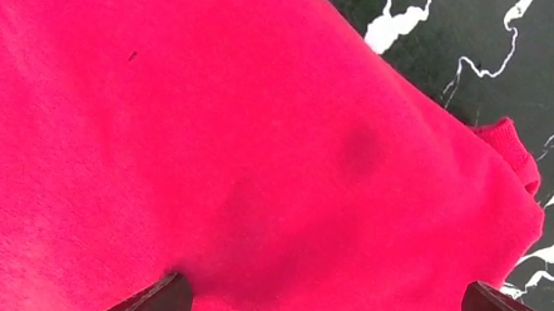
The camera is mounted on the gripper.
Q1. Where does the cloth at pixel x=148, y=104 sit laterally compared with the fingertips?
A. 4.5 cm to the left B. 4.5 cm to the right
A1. A.

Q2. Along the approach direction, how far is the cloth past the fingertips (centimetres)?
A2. 2.8 cm.

